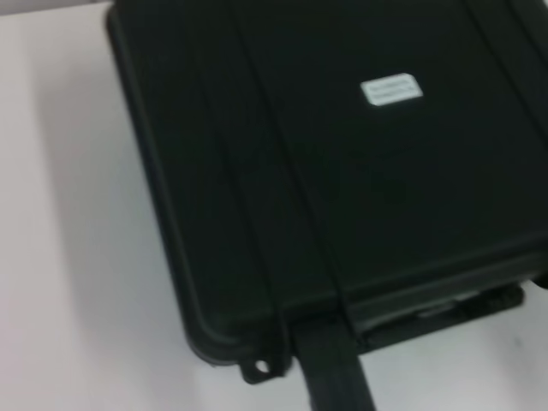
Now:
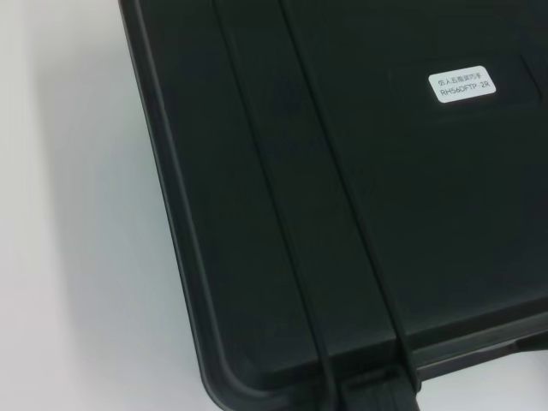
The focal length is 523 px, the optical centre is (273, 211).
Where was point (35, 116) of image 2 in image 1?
[42, 132]
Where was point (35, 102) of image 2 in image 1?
[42, 119]
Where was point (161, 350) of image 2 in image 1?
[155, 329]
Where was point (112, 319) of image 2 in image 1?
[112, 304]
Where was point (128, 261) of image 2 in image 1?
[125, 254]
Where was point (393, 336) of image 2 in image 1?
[334, 293]
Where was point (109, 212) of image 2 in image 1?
[107, 212]
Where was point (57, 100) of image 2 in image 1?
[61, 117]
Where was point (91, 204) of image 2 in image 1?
[92, 205]
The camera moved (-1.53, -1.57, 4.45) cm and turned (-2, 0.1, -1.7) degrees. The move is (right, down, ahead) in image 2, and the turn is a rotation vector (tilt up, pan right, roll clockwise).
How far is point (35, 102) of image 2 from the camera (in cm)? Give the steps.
Match in image 1: (42, 119)
Lens distortion: small
Without the rotation = (42, 119) rotated by (2, -0.1, 1.7) degrees = (42, 93)
Shift in y = 93 - 102 = -9 px, too small to triangulate
Depth by eye: about 32.5 cm
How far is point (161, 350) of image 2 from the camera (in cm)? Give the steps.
Match in image 1: (155, 329)
Lens distortion: small
Without the rotation = (155, 329) rotated by (2, -0.1, 1.7) degrees = (152, 306)
Shift in y = 306 - 350 = -44 px
Pixels from centre = 306 - 211 = 95 px
Depth = (focal length * move down - pixels from centre * move ahead) / shift = (523 * (-1.57) - 95 * 4.45) / (-44) = (-821.11 - 422.75) / (-44) = -1243.86 / (-44) = 28.3 cm
